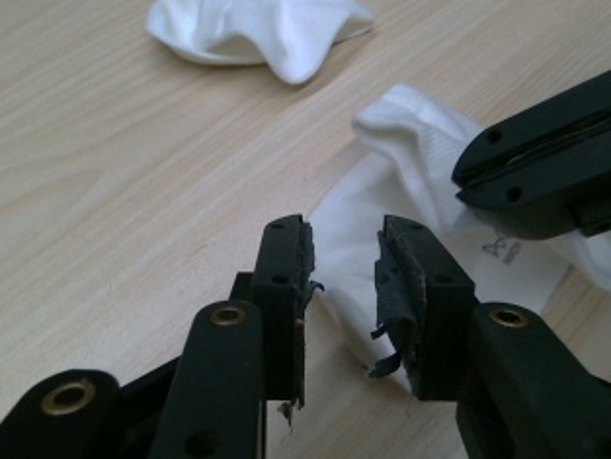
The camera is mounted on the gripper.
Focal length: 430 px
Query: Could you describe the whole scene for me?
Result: A black robot gripper with frayed jaw pads is open over a pale wood-grain surface. Beyond it lies a white fabric item with a small grey printed mark, and a second black gripper reaches in from the right to touch it. Another piece of white fabric rests near the top of the view.
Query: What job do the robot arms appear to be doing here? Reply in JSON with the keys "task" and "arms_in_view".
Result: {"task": "handling white socks on a table, perhaps to fold or pair them", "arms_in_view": 2}
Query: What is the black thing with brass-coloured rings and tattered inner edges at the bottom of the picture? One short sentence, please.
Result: It is a robot gripper with two open jaws whose padding looks worn and torn.
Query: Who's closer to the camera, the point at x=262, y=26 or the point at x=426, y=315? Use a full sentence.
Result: Of the point at x=426, y=315 and the point at x=262, y=26, the one nearer the lens is the point at x=426, y=315.
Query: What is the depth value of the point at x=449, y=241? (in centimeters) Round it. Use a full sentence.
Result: In this image, the depth of the point at x=449, y=241 is roughly 15 centimeters.
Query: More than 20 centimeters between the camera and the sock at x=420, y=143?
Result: No
